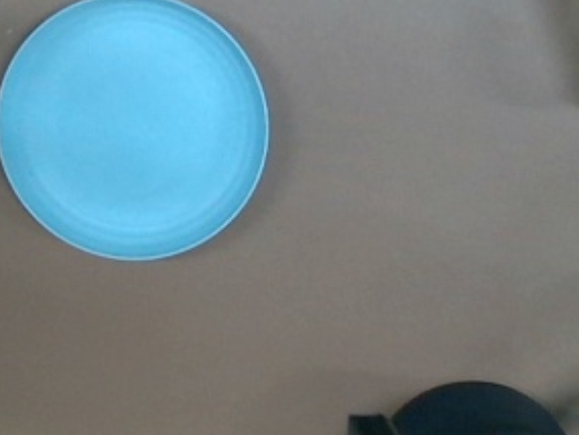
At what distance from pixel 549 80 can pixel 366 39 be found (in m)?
0.140

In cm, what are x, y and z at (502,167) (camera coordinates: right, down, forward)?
(16.0, -3.9, 62.8)

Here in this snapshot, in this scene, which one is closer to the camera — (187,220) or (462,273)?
(187,220)

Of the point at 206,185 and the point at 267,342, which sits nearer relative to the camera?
the point at 206,185

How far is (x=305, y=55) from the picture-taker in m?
0.586

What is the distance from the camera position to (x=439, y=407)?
0.655 meters

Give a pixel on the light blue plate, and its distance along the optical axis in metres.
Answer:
(133, 122), 0.582 metres

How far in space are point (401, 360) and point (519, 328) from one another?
96mm

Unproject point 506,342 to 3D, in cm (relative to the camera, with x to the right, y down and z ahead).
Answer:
(17.1, 9.8, 67.4)

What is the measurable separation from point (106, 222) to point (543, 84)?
13.57 inches

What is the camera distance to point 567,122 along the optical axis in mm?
622

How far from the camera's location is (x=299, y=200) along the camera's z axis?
0.620 metres

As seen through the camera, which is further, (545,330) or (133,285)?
(545,330)

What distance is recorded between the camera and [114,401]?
657mm

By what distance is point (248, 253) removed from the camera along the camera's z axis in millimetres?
629

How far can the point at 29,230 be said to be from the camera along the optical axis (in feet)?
1.985

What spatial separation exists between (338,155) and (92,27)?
210 mm

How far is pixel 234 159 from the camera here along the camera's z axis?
0.595 metres
